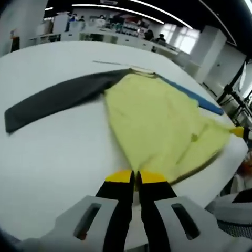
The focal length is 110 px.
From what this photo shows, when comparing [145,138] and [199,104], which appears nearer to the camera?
[145,138]

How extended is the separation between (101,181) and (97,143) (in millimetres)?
64

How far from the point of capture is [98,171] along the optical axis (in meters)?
0.151

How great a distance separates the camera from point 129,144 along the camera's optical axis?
6.59 inches

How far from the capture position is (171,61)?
0.877 metres

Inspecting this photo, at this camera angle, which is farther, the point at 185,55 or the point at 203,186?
the point at 185,55

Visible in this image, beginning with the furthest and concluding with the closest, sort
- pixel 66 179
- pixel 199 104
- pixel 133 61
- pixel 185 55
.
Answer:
pixel 185 55, pixel 133 61, pixel 199 104, pixel 66 179

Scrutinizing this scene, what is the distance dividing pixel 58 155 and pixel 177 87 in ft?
1.534

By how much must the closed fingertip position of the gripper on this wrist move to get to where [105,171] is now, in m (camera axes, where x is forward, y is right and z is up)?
(0.029, -0.039, -0.019)

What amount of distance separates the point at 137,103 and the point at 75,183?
0.200 m

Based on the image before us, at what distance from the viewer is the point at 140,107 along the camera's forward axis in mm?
236

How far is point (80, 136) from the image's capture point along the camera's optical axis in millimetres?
182

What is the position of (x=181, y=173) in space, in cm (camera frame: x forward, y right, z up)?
(15.7, 9.1, -8.0)

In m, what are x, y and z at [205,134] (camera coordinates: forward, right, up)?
(0.230, 0.201, -0.022)

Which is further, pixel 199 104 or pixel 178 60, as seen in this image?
pixel 178 60

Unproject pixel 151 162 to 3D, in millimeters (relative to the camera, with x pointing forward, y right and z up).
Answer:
(147, 35, -51)

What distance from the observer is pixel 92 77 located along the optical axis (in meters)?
0.300

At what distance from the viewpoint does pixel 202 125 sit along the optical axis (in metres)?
0.247

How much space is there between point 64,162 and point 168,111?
240 mm

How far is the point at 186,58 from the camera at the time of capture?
6.175 feet

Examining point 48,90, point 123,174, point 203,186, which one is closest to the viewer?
point 123,174

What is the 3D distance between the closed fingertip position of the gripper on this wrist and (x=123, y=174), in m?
0.023

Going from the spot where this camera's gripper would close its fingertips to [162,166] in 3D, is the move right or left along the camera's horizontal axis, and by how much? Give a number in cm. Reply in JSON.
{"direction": "right", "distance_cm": 4.5}

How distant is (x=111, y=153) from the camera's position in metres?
0.176

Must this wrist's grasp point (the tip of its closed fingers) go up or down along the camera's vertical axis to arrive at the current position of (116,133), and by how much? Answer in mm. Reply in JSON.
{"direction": "up", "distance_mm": 36}

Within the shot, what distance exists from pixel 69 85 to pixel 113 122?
172mm

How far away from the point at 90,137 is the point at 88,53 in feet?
1.655
